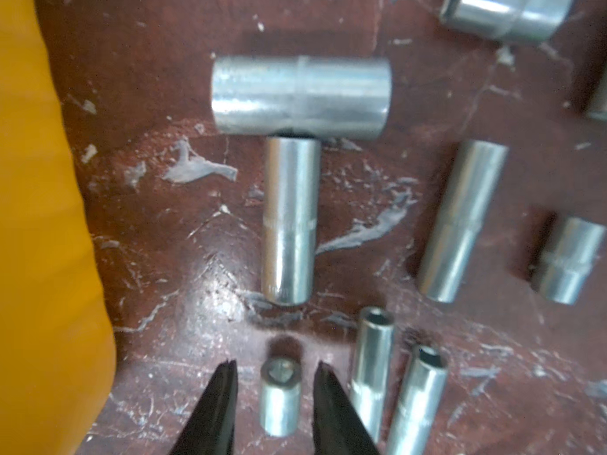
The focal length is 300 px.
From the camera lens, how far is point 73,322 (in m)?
0.088

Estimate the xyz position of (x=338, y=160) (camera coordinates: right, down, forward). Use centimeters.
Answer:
(1.1, -2.1, 9.8)

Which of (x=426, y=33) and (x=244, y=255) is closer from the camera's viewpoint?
(x=426, y=33)

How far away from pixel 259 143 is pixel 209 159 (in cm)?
1.8

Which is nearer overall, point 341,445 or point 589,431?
point 341,445

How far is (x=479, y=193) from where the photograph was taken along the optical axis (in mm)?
91

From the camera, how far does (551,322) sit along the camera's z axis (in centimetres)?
11.4

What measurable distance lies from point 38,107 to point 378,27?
0.103m

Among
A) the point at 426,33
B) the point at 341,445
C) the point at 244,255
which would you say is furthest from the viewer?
the point at 244,255

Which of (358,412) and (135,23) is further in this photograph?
(358,412)

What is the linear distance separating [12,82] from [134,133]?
0.109 ft

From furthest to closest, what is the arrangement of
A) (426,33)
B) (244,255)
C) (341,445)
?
(244,255), (426,33), (341,445)

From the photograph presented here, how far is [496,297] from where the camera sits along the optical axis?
111mm

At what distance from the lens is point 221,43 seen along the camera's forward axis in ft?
0.288

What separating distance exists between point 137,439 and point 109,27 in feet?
0.523

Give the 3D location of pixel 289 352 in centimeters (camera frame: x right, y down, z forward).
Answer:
(-0.6, 4.6, 12.0)

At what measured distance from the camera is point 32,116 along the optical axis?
75 mm

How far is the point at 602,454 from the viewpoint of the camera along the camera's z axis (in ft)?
0.421

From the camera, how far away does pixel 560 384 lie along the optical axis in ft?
0.395

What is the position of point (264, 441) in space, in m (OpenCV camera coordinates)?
(-0.018, 0.086, 0.133)

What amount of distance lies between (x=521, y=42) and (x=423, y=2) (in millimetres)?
27

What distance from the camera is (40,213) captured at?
0.252 ft

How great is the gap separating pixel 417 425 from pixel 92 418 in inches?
4.47
